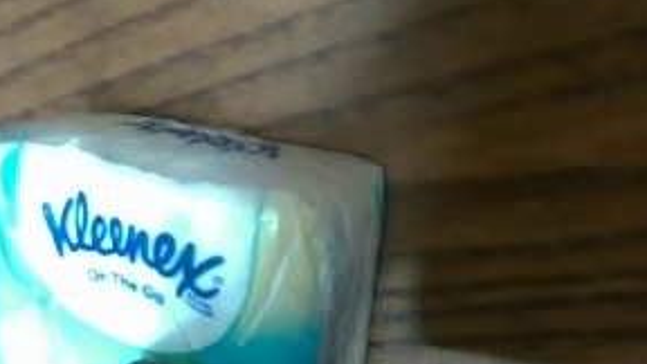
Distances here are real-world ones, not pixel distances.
| distance the spot at pixel column 131, row 353 to the spot at pixel column 407, row 216 | 4.2 cm |
| point-to-point distance the spot at pixel column 25, row 165–the spot at pixel column 477, row 149 | 6.2 cm |
| distance between the spot at pixel column 578, row 115 and the spot at pixel column 403, row 248 | 3.1 cm |
| the spot at pixel column 403, row 248 depth from viewpoint | 10.7 cm |
| measured depth of the spot at pixel column 407, row 216 | 10.5 cm |
